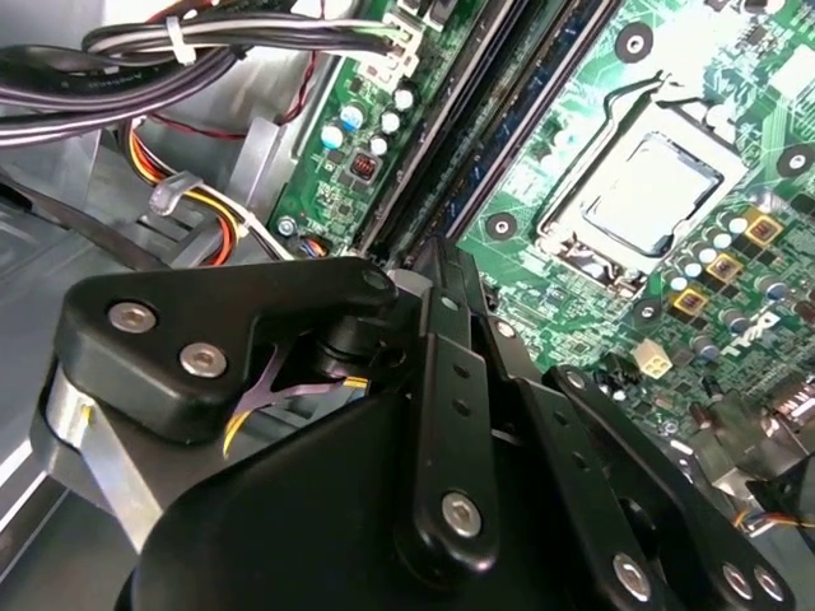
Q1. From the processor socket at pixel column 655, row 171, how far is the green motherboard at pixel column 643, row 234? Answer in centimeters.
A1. Looks like 2.5 cm.

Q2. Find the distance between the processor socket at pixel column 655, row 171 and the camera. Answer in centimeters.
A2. Depth: 17.9 cm.

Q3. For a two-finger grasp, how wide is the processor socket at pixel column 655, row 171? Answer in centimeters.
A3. Approximately 5.2 cm.

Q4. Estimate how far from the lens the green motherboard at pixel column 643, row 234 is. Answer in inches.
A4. Close to 7.5 in.

